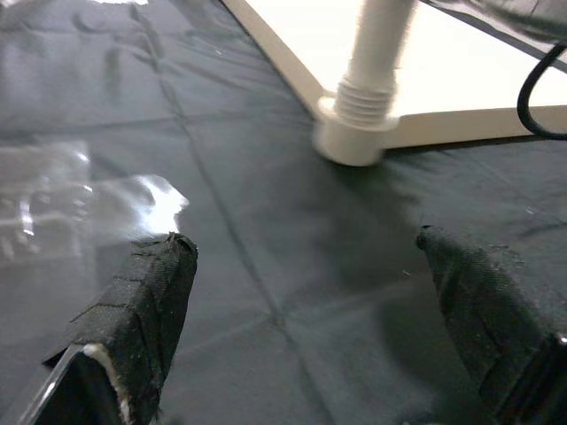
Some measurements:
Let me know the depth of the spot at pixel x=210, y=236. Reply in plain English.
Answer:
Maybe 7.3 inches.
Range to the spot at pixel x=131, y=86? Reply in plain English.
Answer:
I'd estimate 11.1 inches.
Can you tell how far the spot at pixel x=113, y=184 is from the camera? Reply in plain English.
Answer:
Somewhere near 7.9 inches.
